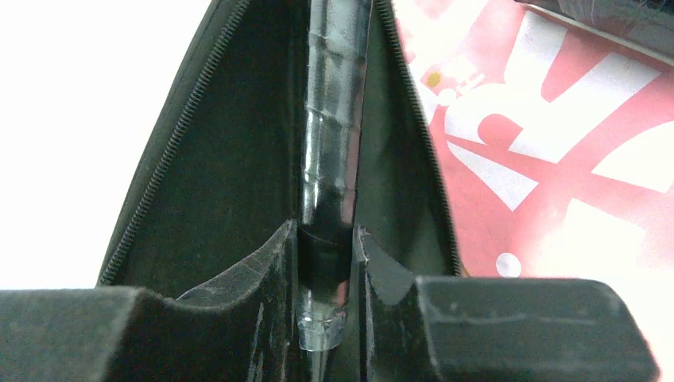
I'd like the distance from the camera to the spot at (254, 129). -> Approximately 0.163 metres.
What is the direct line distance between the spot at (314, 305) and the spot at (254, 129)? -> Around 0.085 metres, point to point.
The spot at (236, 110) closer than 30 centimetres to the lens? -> Yes
